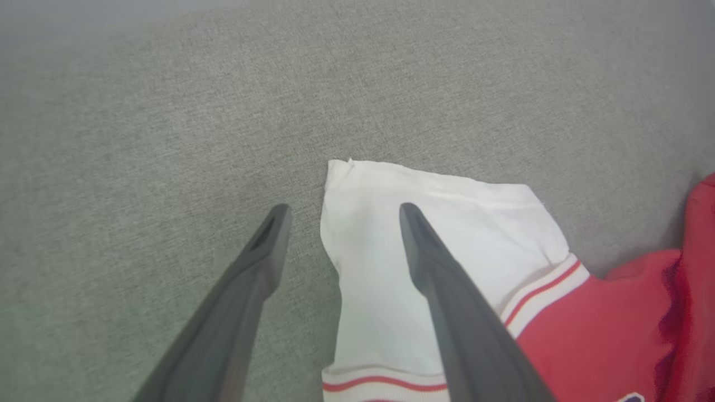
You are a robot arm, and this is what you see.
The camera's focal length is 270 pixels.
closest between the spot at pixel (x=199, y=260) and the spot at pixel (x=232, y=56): spot at pixel (x=199, y=260)
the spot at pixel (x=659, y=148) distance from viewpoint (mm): 233
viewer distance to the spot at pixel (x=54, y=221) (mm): 132
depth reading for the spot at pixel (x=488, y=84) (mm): 209
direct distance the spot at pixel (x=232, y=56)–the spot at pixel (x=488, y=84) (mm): 186
